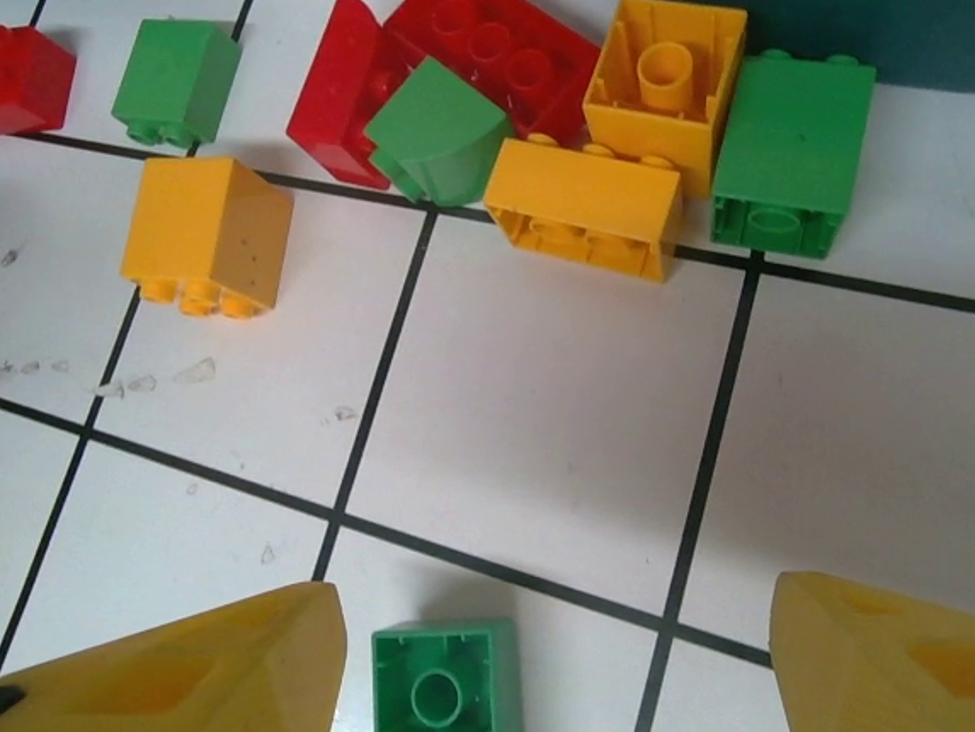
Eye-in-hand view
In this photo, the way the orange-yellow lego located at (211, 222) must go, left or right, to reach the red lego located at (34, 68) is left.
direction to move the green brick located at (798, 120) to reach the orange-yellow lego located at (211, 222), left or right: left
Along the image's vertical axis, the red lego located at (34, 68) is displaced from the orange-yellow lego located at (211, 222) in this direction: up.
